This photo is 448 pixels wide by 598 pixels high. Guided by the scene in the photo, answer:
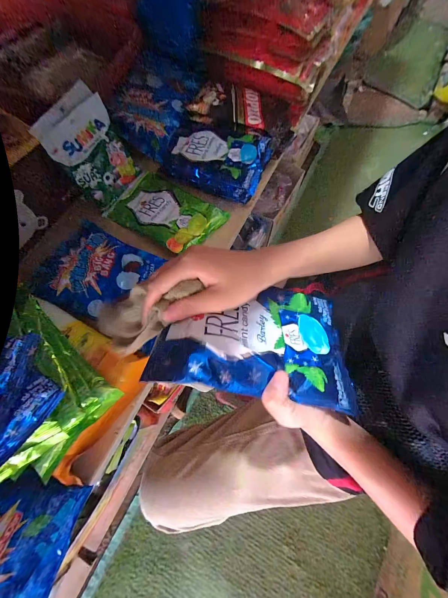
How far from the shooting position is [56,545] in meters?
0.31

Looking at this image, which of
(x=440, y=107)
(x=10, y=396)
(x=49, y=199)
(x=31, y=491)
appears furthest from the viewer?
(x=440, y=107)

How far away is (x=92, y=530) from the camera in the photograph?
677mm

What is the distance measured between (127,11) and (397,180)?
0.68 meters

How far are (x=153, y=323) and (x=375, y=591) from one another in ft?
3.47

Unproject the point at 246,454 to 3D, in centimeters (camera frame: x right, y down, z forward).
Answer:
(3.5, 23.7, 38.1)

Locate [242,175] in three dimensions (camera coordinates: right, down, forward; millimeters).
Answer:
(34, -234, 473)

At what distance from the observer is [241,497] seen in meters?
0.37

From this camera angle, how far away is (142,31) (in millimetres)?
566

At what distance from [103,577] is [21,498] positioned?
28.08 inches

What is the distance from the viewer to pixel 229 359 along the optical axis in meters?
0.22

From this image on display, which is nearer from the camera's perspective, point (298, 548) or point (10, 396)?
point (10, 396)

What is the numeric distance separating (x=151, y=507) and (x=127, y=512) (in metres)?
0.53

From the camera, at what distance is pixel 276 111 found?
0.57 meters

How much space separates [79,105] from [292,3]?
53.4 cm

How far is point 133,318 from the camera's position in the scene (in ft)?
0.85

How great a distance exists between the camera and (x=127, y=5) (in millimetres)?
529

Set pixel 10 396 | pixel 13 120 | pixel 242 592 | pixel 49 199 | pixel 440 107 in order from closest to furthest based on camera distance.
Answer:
pixel 10 396, pixel 13 120, pixel 49 199, pixel 242 592, pixel 440 107

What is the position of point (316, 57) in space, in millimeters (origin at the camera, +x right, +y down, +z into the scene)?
(205, -533, 554)

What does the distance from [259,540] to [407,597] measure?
15.13 inches

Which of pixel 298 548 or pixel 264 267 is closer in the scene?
pixel 264 267

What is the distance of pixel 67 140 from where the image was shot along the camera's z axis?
0.43 meters
